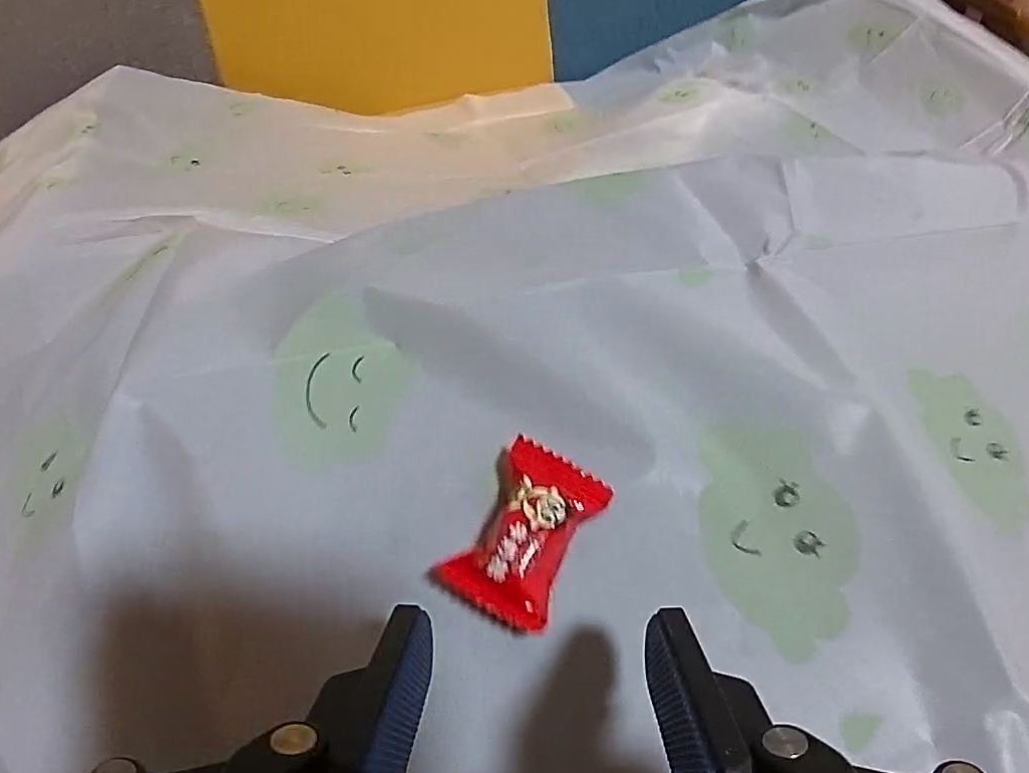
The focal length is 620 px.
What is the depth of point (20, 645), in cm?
14.2
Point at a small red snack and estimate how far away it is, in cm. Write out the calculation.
Position in the image: (549, 499)
Edge pixels: (482, 610), (571, 463)
Size in pixels = √((571 - 482)² + (610 - 463)²) = 172 px
Actual size ≈ 4.5 cm
Depth = focal length × actual size / size in pixels = 620 × 4.5 / 172 = 16.2 cm
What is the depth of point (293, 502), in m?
0.16
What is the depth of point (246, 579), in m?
0.15
